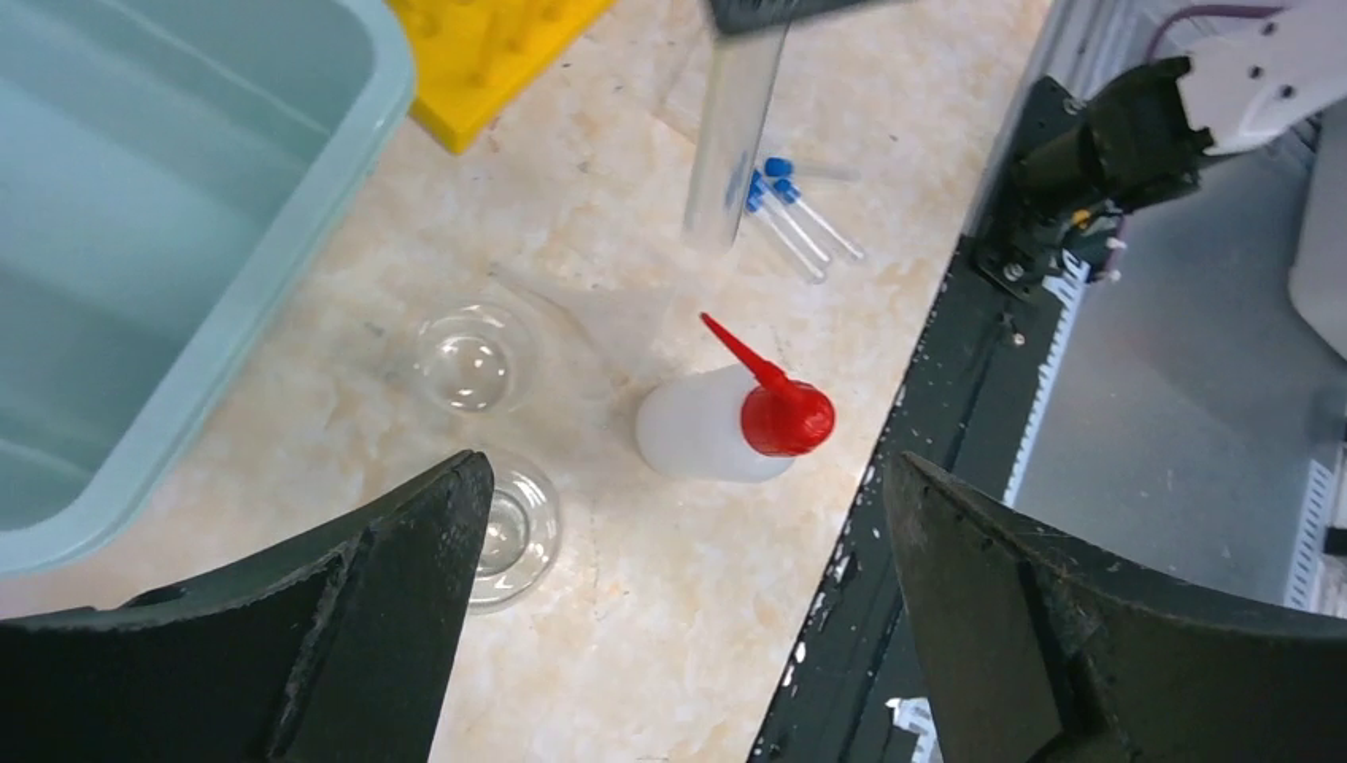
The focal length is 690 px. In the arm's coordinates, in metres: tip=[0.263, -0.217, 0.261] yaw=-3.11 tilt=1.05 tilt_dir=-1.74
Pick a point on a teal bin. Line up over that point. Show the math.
Teal bin: pixel (204, 112)
Spot straight below the gripper: (537, 478)
Error right in the image ≈ -0.172 m
Error up in the image ≈ 0.177 m
Image right, in the arm's axes = (cos(yaw), sin(yaw)) = (cos(-3.11), sin(-3.11)) = (-1.000, -0.032)
Image up, in the arm's axes = (-sin(yaw), cos(yaw)) = (0.032, -1.000)
Move = error right × image right + error up × image up = -0.172 × (-1.000, -0.032) + 0.177 × (0.032, -1.000) = (0.178, -0.171) m
Target = tip + move = (0.263, -0.217) + (0.178, -0.171) = (0.441, -0.388) m
Distance to move = √(0.178² + (-0.171)²) = 0.247 m
Lined up before the move (within 0.02 m)? 0.247 ≥ 0.02, so no
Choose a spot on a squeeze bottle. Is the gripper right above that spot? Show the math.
Squeeze bottle: pixel (731, 420)
Spot straight below the gripper: (537, 478)
Error right in the image ≈ 0.073 m
Error up in the image ≈ 0.026 m
Image right, in the arm's axes = (cos(yaw), sin(yaw)) = (cos(-3.11), sin(-3.11)) = (-1.000, -0.032)
Image up, in the arm's axes = (-sin(yaw), cos(yaw)) = (0.032, -1.000)
Move = error right × image right + error up × image up = 0.073 × (-1.000, -0.032) + 0.026 × (0.032, -1.000) = (-0.072, -0.028) m
Target = tip + move = (0.263, -0.217) + (-0.072, -0.028) = (0.191, -0.245) m
Distance to move = √((-0.072)² + (-0.028)²) = 0.077 m
Lined up (within 0.02 m)? 0.077 ≥ 0.02, so no
